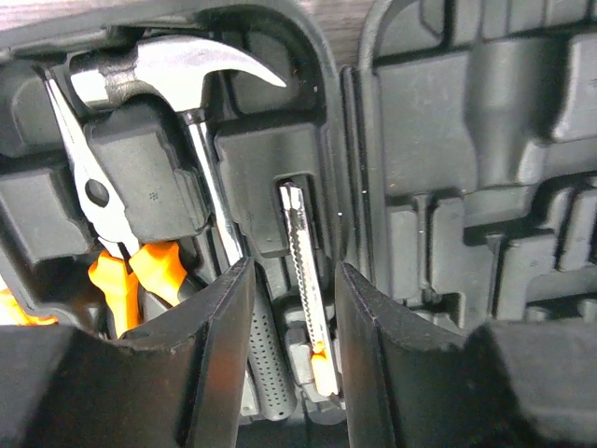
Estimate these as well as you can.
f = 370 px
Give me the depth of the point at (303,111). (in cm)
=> 14.4
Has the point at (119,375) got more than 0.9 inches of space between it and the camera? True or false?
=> True.
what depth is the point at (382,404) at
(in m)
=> 0.067
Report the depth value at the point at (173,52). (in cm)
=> 12.3
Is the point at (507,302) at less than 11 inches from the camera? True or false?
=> True.
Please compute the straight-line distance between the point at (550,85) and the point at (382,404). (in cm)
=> 14.0
